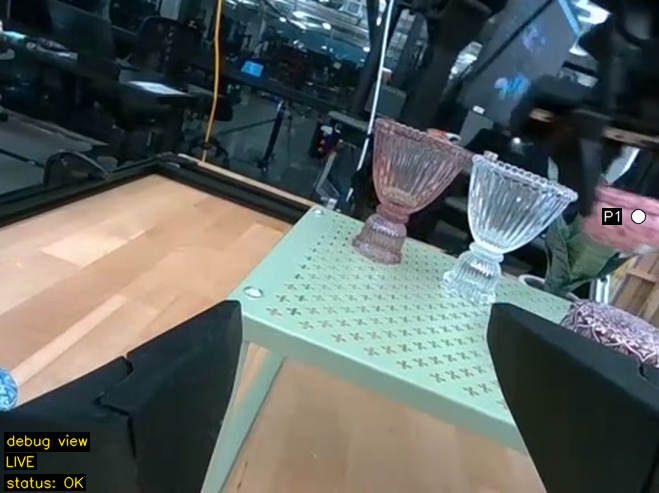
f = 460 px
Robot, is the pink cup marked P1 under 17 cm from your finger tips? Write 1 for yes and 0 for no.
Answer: 0
